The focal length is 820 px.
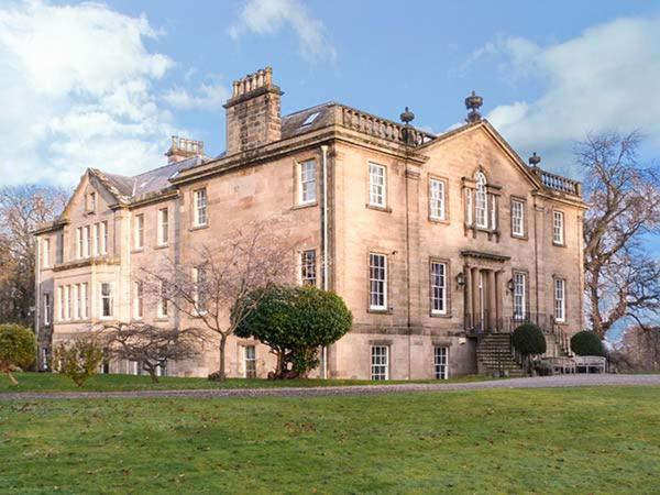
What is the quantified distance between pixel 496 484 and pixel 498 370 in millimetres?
22647

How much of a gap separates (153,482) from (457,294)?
82.0ft

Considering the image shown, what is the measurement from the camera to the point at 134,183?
149 feet

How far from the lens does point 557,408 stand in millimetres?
16125

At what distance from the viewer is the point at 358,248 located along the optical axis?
29406 millimetres

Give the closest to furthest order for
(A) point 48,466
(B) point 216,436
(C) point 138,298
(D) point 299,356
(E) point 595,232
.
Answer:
(A) point 48,466
(B) point 216,436
(D) point 299,356
(C) point 138,298
(E) point 595,232

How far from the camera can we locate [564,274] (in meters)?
40.4

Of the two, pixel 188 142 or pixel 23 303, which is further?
pixel 23 303

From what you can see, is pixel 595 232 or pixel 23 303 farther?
pixel 23 303

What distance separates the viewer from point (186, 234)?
36000 mm

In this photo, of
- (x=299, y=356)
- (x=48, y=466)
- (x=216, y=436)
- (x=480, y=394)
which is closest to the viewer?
(x=48, y=466)

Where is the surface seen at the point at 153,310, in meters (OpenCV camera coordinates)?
(-8.29, 2.97, 38.56)

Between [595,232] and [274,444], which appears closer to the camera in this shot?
[274,444]

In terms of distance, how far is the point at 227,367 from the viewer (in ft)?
106

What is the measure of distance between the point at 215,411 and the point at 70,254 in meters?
33.8

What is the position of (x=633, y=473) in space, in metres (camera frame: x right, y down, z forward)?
(4.19, 3.12, 11.35)

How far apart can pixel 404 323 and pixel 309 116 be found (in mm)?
9275

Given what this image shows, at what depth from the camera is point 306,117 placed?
33.4 metres

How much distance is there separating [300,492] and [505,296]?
27822 mm

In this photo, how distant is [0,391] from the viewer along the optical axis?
823 inches

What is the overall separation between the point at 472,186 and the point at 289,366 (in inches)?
465

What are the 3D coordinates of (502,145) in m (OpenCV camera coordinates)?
(7.67, -4.54, 36.62)

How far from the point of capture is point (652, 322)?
4775 cm
